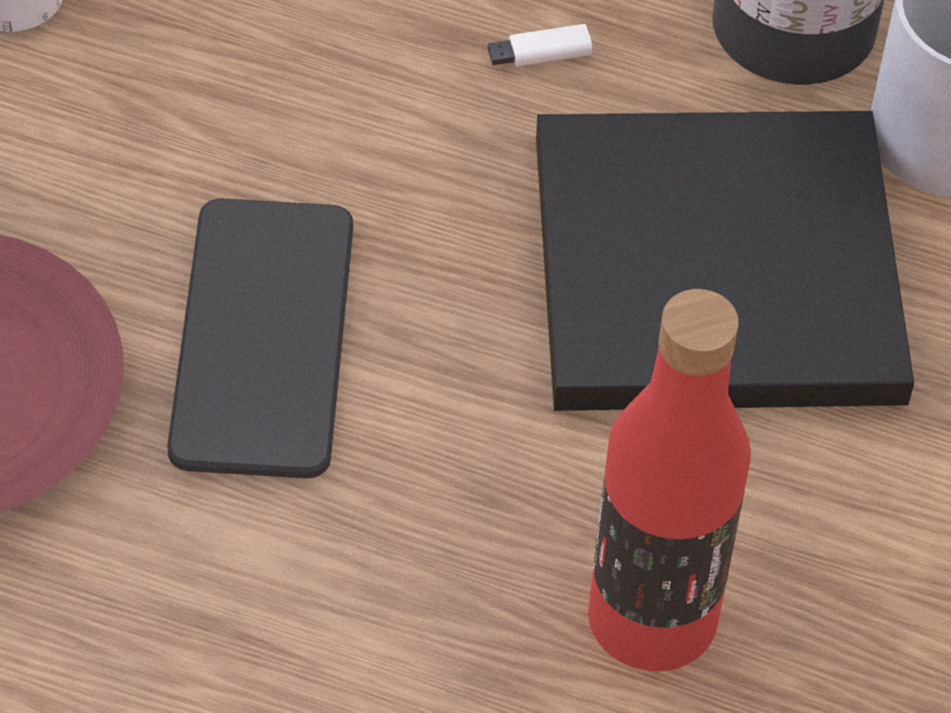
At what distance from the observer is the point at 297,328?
139.7 cm

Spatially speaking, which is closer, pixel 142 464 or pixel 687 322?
pixel 687 322

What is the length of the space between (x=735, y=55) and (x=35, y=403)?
414 millimetres

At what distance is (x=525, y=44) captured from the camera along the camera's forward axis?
1.504 metres

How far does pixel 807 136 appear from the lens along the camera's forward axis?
1460 mm

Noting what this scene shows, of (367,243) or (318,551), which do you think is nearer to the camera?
(318,551)

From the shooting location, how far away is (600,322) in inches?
54.72

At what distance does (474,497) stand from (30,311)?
0.237 m

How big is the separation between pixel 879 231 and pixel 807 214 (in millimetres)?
37

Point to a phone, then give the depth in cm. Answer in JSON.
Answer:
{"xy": [261, 339], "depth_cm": 139.3}

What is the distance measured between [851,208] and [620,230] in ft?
0.383

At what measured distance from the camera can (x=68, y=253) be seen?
1.430 m

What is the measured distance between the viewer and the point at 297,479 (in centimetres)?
135.7

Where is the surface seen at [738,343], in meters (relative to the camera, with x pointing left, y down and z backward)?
(-0.126, -0.006, -1.385)

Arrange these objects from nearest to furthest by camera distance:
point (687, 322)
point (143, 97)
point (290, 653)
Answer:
point (687, 322) < point (290, 653) < point (143, 97)

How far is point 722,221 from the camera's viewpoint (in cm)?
142.7

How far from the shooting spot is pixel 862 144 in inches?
57.41

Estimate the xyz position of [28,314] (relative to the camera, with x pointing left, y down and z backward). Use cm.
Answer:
(21.7, -2.0, -139.9)

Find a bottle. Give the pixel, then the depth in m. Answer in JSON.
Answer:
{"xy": [672, 496], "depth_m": 1.187}
